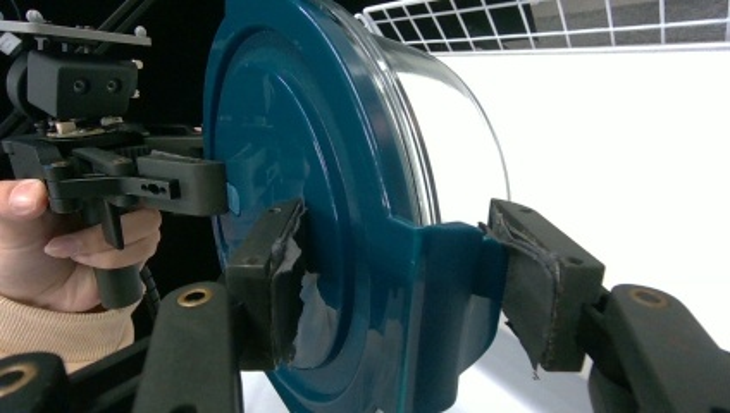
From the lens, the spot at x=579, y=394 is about 301 mm away.
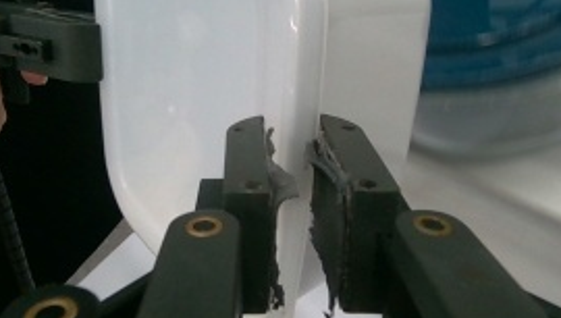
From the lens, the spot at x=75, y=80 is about 181 mm away.
